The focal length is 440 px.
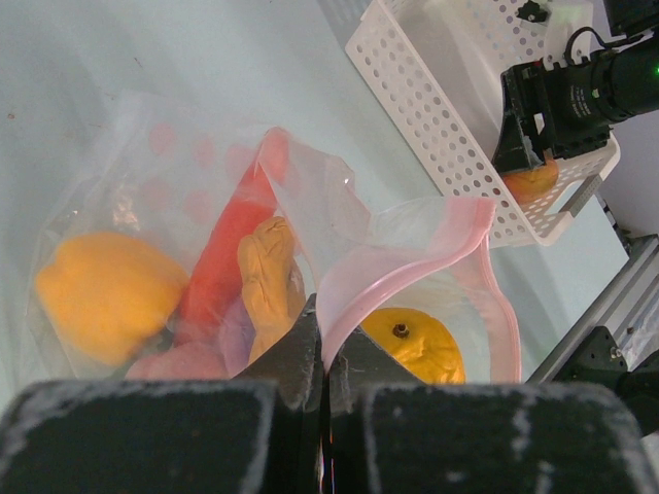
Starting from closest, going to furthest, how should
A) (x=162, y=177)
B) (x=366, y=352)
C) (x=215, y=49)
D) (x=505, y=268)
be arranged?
(x=366, y=352)
(x=162, y=177)
(x=215, y=49)
(x=505, y=268)

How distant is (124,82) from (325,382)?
0.362 m

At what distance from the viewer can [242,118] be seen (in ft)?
1.320

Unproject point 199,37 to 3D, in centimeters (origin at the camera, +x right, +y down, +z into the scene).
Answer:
(-11.8, -18.9, 39.9)

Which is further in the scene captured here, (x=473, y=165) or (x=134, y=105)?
(x=473, y=165)

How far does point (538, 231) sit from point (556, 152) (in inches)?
3.10

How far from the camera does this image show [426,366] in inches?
6.64

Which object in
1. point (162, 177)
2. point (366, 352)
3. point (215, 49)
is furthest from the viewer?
point (215, 49)

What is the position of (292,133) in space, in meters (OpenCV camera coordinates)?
(-0.035, -0.108, 0.423)

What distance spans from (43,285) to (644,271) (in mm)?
728

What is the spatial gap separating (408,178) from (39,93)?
33.7 centimetres

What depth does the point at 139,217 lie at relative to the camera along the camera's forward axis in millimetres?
346

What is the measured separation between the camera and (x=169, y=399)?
0.034 metres

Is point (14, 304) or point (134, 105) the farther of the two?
point (134, 105)

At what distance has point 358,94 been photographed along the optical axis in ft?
1.533

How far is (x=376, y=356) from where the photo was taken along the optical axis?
9.2 centimetres

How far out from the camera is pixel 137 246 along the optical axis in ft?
1.024

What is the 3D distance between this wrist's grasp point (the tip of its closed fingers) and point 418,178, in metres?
0.358

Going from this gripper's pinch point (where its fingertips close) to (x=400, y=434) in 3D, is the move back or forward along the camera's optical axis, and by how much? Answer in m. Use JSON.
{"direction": "back", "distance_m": 0.117}

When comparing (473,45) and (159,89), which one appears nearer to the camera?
(159,89)

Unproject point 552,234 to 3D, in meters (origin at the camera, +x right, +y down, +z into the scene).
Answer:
(0.221, -0.013, 0.436)

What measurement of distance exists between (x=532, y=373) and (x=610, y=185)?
1.160 ft

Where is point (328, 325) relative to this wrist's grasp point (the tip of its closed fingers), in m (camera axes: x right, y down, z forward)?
(0.000, 0.000, -0.039)

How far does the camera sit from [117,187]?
1.128 ft

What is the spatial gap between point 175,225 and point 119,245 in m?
0.055

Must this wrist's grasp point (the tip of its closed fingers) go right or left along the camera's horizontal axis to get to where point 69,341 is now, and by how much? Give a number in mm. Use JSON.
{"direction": "left", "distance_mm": 176}

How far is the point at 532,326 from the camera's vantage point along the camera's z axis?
0.514 metres
